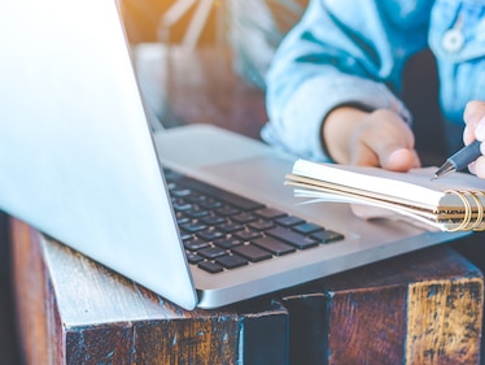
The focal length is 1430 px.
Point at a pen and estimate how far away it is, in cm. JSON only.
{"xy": [475, 147], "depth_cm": 91.6}
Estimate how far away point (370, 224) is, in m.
0.986
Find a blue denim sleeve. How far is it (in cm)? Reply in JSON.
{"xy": [357, 17], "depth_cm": 131.2}
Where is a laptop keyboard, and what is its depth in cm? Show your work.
Position in the image: (236, 226)
Edge pixels: (175, 212), (341, 239)
Span in pixels = √((341 − 175)² + (239 − 212)²) = 168 px
Physical span ≈ 11.4 cm
Distance = focal length × physical span / span in pixels = 1430 × 11.4 / 168 = 97.0 cm
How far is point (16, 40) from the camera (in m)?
0.912
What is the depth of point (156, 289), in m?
0.889
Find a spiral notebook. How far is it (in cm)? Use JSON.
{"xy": [422, 196], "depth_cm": 85.5}
